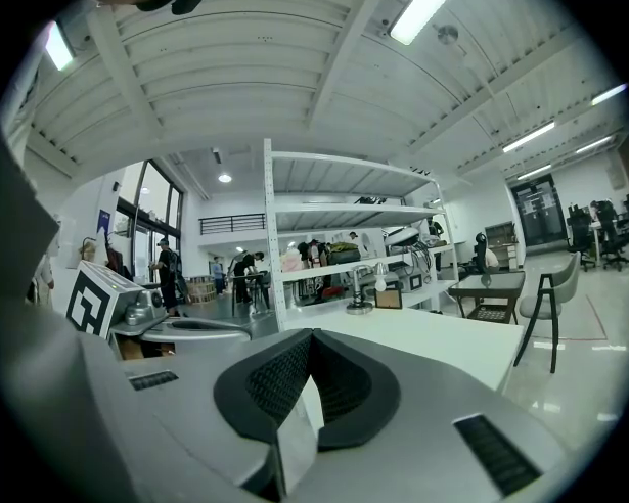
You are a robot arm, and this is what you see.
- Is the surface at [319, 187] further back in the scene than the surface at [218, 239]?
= no
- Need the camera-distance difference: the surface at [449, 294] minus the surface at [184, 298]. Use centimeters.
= -284
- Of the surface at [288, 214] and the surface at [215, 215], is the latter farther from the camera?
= yes
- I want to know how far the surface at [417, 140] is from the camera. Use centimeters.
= 198
